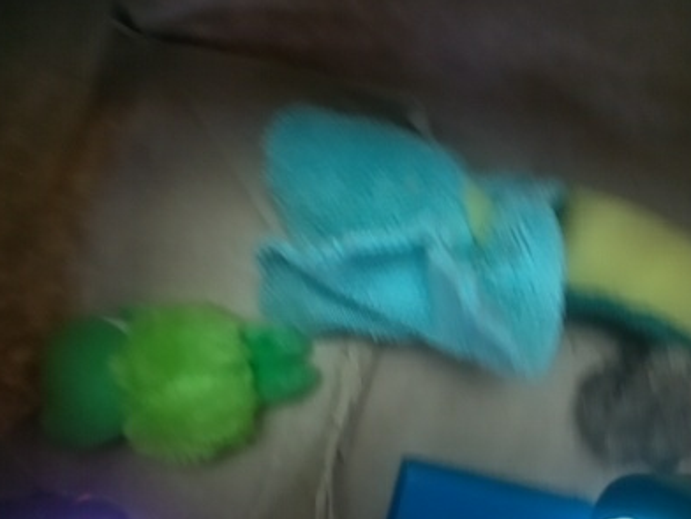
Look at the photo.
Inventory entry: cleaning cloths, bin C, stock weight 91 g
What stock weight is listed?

91 g

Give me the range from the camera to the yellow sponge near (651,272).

That's 154 millimeters.

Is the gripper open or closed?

Can't tell from this view.

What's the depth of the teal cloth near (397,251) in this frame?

About 135 millimeters from the camera.

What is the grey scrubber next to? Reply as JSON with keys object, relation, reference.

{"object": "grey scrubber", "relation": "next to", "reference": "yellow and green sponge"}

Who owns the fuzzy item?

Can't tell from the photo.

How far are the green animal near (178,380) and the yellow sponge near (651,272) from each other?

Looks like 131 millimeters.

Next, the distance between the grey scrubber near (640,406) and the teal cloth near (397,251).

~91 millimeters

